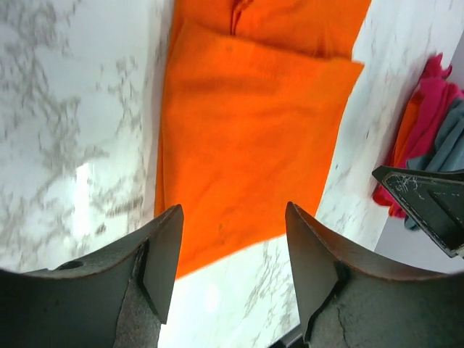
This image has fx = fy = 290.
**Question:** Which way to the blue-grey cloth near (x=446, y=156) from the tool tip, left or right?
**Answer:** right

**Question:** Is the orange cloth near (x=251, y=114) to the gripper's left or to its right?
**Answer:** right

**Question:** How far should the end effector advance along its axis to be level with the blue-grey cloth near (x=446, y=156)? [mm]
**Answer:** 204 mm

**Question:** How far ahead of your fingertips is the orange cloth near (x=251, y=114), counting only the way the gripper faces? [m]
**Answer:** 0.098 m

